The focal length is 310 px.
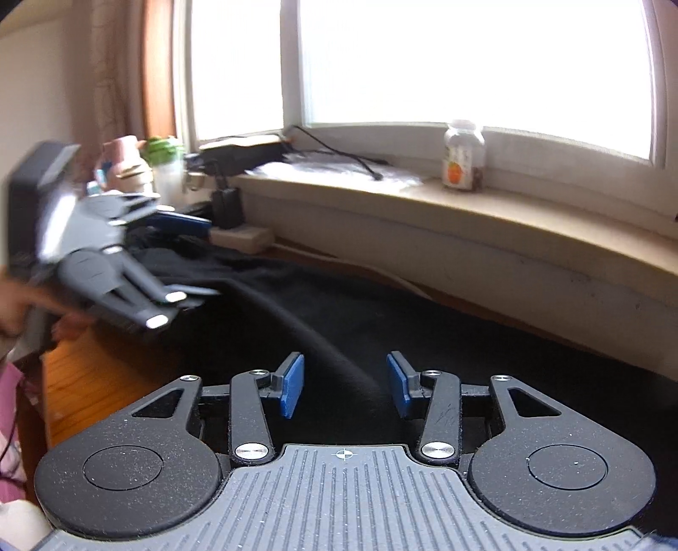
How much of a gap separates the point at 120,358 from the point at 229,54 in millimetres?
880

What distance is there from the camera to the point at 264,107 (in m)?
0.690

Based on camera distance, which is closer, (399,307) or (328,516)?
(328,516)

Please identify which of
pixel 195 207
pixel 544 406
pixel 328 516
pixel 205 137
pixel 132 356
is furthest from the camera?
pixel 205 137

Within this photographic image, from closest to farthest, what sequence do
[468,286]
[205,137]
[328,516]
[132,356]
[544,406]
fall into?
[328,516], [544,406], [132,356], [468,286], [205,137]

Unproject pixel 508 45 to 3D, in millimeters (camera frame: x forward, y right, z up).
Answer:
(280, 214, 299)

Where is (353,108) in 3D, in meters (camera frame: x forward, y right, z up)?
(0.479, 0.020, 0.285)

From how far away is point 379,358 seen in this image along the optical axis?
0.234m

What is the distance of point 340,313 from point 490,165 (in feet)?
0.846

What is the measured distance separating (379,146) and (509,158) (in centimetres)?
19.8

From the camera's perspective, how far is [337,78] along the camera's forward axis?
473 millimetres

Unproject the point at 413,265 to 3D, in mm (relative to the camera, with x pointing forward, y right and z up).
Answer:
(369, 85, 15)

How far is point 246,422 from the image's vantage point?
6.5cm

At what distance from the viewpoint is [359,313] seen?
0.285 meters

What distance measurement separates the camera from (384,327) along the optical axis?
0.266 metres

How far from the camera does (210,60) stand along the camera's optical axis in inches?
31.46

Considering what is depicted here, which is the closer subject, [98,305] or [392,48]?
[98,305]

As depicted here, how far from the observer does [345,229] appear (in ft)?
1.315

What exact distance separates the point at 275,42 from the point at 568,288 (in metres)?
0.756

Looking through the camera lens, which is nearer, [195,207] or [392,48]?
[392,48]

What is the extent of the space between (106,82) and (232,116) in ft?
3.111

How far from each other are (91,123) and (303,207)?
5.506 feet

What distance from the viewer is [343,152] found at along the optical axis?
0.489 meters
